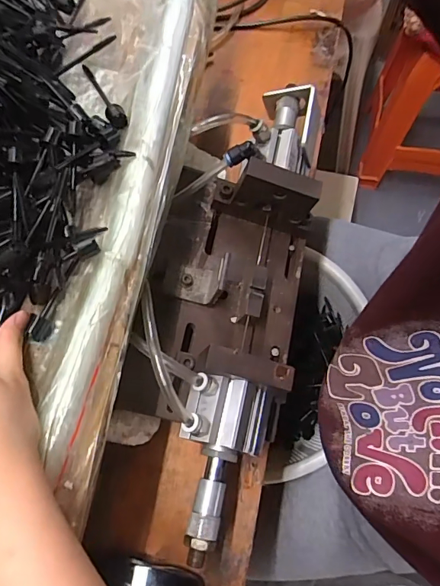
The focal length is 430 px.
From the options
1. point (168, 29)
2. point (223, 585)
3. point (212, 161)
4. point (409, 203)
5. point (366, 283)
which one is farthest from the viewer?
point (409, 203)

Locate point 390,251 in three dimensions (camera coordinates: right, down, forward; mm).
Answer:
(245, -59, 630)

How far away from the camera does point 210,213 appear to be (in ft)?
1.455

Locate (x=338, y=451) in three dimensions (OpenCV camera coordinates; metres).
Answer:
(0.085, 0.114, 0.303)

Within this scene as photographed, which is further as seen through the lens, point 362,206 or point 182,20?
point 362,206

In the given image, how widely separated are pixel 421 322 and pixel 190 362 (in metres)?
0.189

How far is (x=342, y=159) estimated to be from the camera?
1.273 meters

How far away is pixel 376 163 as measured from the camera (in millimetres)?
1275

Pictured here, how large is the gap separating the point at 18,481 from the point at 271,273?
0.975 ft

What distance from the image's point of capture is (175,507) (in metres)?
0.385

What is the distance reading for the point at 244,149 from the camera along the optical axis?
1.305 ft

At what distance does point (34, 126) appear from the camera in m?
0.367

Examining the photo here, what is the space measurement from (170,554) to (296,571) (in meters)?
0.276

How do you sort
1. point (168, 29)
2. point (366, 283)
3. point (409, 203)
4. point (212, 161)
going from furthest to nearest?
point (409, 203), point (366, 283), point (212, 161), point (168, 29)

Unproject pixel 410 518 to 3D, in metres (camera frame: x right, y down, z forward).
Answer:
(0.106, 0.126, 0.233)

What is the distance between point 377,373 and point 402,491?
73mm

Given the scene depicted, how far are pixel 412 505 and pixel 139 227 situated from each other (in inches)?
10.11

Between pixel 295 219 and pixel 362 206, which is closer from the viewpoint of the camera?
pixel 295 219

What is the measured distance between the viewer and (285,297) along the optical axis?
0.434m

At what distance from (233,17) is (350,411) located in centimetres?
56.9

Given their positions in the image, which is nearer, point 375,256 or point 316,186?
point 316,186

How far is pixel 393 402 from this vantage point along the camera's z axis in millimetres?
277

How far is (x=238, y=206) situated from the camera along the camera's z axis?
0.434 m
